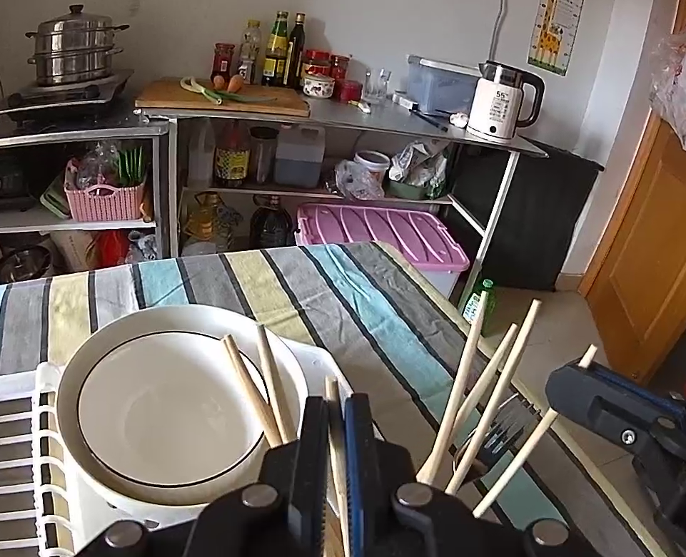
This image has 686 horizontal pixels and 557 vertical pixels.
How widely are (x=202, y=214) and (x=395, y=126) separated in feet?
2.245

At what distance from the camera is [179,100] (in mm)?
944

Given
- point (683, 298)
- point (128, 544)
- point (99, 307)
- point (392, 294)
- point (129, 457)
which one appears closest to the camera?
point (128, 544)

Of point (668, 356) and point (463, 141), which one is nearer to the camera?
point (463, 141)

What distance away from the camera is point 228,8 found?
1.193 meters

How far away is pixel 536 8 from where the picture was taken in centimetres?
140.3

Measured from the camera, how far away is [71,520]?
0.207 meters

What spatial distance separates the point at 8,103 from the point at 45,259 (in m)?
0.524

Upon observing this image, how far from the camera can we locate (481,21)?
1.399 meters

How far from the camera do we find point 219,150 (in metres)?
1.333

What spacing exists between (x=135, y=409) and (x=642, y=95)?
2.076 m

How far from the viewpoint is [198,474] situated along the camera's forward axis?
20.8cm

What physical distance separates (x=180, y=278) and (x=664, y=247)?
5.549ft

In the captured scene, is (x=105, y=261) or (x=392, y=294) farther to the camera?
(x=105, y=261)

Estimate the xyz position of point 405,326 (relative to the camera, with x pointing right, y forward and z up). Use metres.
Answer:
(0.064, 0.450, -0.050)

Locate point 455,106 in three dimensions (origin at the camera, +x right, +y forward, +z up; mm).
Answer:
(372, 1349, 572)

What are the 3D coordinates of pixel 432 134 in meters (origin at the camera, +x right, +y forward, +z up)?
(0.245, 1.136, 0.393)

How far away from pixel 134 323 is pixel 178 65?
1285 mm

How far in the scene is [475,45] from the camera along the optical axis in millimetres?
1454

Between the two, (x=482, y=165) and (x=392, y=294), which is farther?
(x=482, y=165)

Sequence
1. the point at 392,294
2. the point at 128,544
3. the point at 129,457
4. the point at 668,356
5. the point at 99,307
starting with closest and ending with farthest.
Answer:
the point at 128,544, the point at 129,457, the point at 99,307, the point at 392,294, the point at 668,356

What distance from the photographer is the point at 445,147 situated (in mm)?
1513

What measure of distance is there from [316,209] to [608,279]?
1386 mm
